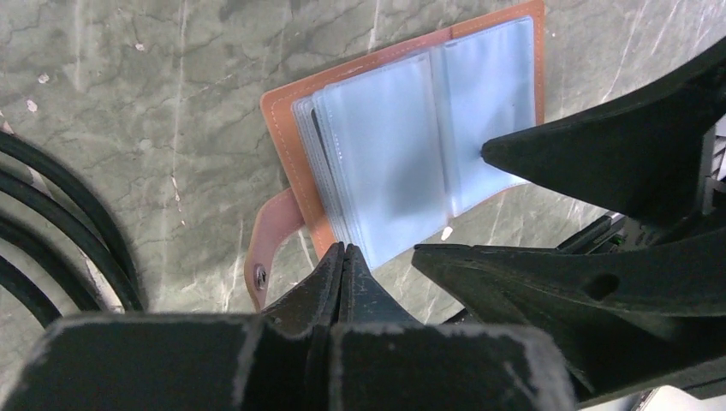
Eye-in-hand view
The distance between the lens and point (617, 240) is 13.8 inches.
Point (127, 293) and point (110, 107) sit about 2.6 inches from each other.
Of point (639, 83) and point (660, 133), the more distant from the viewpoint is point (639, 83).
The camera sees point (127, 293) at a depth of 5.2 inches.
